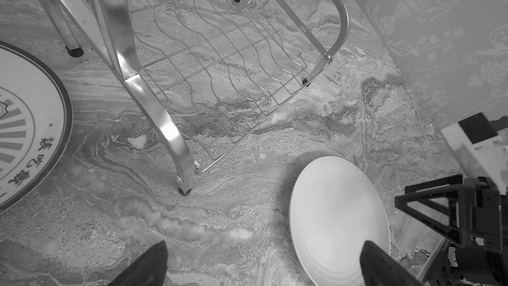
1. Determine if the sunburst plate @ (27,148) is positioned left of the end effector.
Yes.
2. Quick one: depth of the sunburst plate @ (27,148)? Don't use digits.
Twenty-one centimetres.
